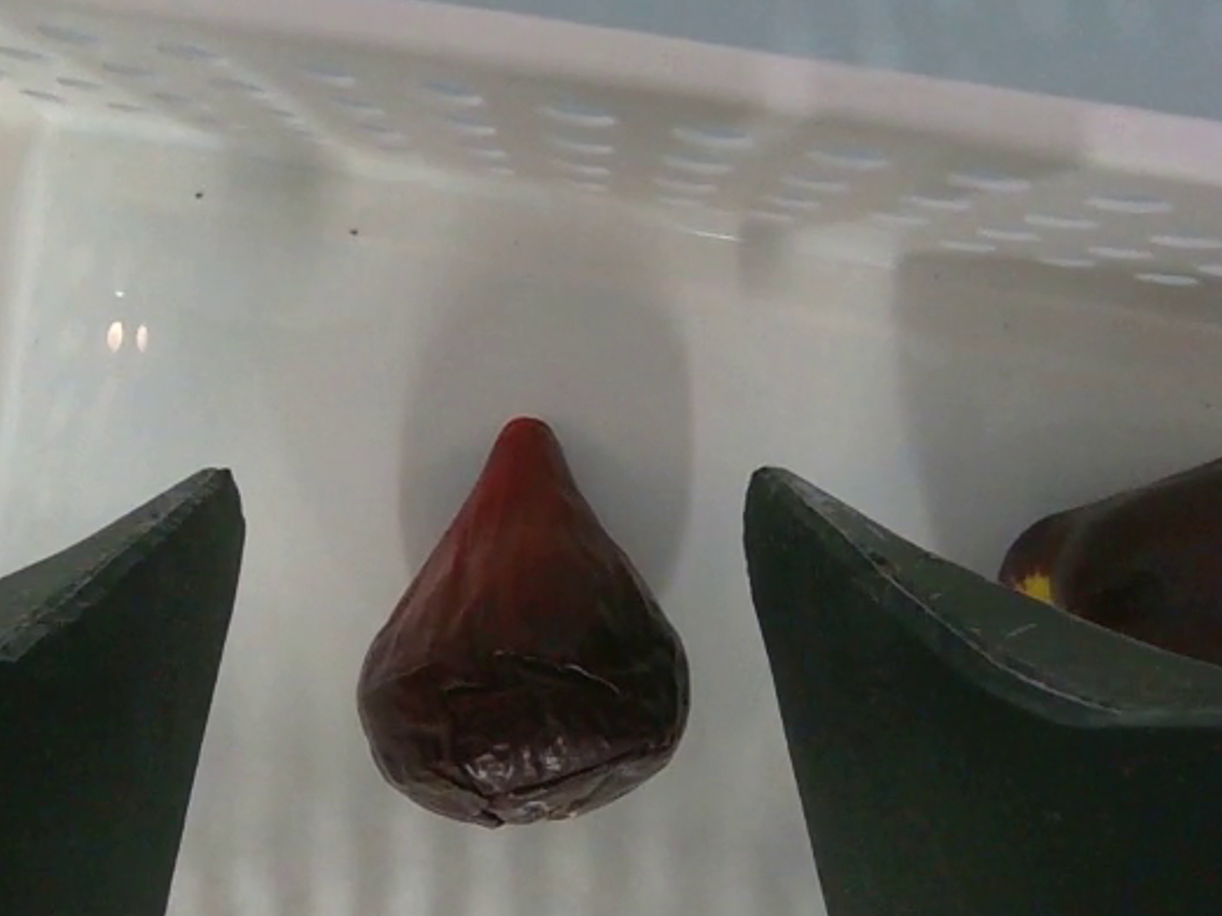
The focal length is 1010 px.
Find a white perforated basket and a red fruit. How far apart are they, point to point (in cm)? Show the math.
White perforated basket: pixel (15, 225), depth ≈ 18.7 cm
Red fruit: pixel (524, 699), depth ≈ 13.8 cm
Offset across the image ≈ 11.9 cm
Depth offset = 18.7 - 13.8 = 4.9 cm
Total distance = √(offset across the image² + depth offset²) = √(11.9² + 4.9²) = 12.9 cm
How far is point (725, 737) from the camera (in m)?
0.183
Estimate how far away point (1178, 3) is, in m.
0.169
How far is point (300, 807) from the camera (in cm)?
19.3
